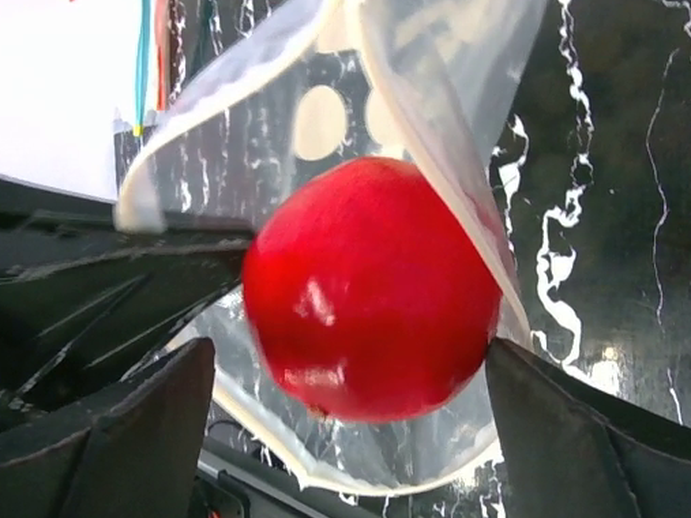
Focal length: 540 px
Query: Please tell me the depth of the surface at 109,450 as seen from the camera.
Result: 8.5 cm
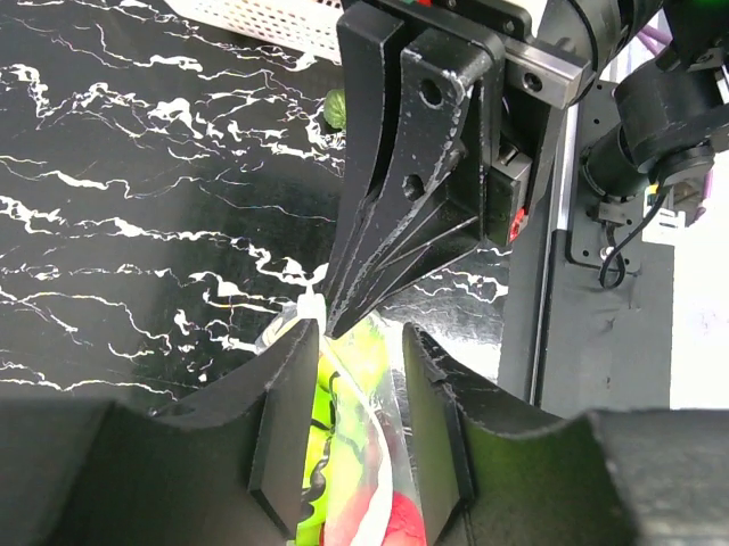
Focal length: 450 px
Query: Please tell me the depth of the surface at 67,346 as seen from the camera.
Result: 38.3 cm
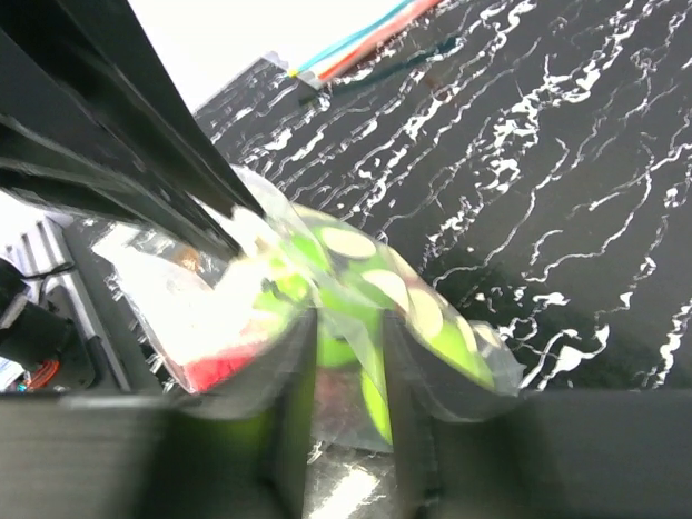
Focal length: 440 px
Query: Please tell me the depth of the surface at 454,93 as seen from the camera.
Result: 50.9 cm
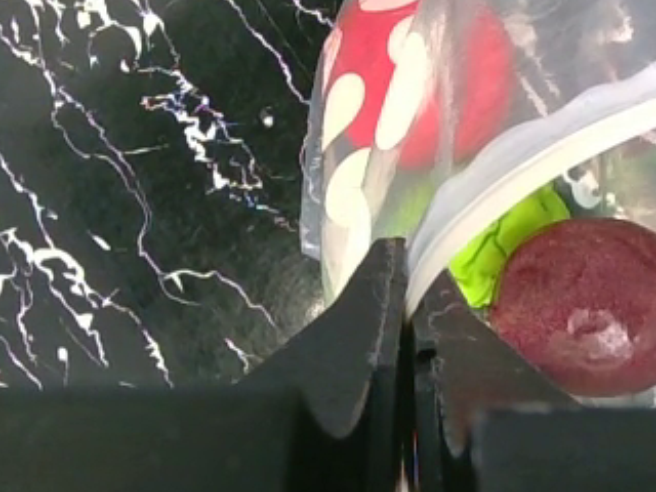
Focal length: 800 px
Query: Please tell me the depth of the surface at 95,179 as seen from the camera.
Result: 39.9 cm
